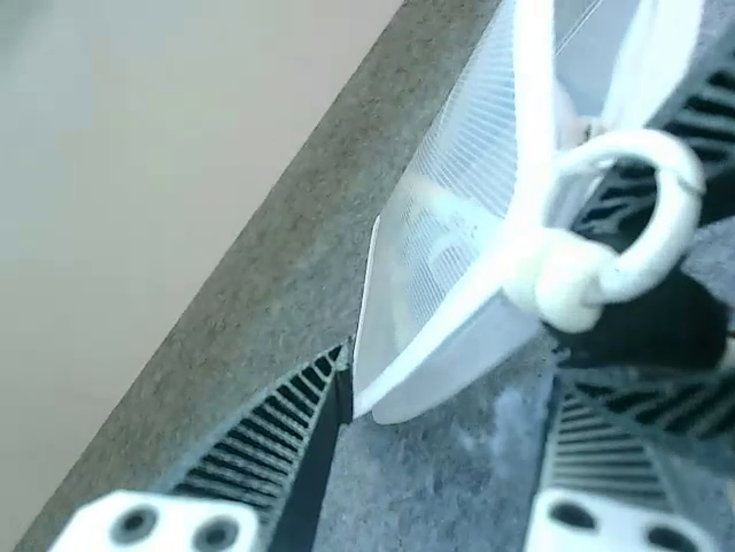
Along the viewing direction, how far away is the surface at column 85, row 396? No need to be exact.
Answer: 46 centimetres.
Report the point-to-point distance between the surface at column 472, row 507 and the surface at column 71, row 147. No need to be exact.
Answer: 36 centimetres.
In this picture, how far from the camera is the surface at column 71, row 147? No need to be exact.
Answer: 38 centimetres.
